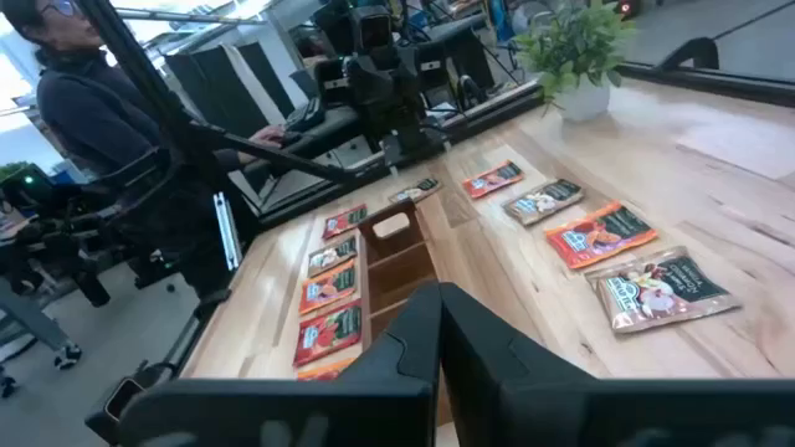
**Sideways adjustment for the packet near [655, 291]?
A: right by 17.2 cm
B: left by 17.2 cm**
A: right by 17.2 cm

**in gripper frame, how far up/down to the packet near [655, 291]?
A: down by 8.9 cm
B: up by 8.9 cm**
A: down by 8.9 cm

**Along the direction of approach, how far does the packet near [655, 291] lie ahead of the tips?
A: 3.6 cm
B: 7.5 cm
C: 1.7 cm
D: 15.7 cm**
D: 15.7 cm

